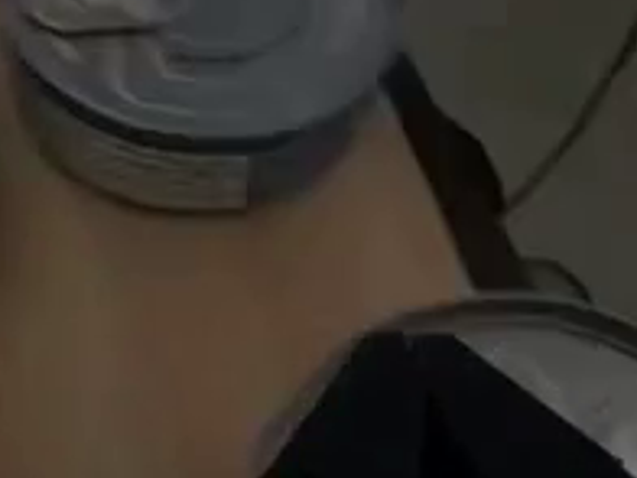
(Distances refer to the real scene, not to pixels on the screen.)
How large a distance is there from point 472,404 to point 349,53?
0.421ft

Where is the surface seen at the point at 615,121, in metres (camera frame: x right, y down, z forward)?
(0.409, -0.162, 1.453)

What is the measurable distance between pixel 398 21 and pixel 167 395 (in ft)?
0.285

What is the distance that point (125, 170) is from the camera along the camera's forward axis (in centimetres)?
20.6

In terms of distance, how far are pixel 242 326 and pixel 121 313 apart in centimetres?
2.4

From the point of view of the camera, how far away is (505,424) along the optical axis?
8.4 cm

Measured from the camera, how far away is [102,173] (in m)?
0.209

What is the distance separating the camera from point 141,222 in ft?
0.714

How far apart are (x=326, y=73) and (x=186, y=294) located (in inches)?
2.05

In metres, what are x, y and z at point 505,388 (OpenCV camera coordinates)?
(0.016, 0.013, 0.092)

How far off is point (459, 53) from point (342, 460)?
1.443 m

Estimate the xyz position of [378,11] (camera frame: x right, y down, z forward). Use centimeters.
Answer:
(1.2, -4.6, 21.2)

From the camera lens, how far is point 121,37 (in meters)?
0.198

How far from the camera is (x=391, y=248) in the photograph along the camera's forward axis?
224 mm

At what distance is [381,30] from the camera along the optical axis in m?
0.210

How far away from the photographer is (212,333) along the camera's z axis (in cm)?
20.9

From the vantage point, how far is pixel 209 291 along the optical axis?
21.3 centimetres

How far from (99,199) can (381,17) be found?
0.069 m
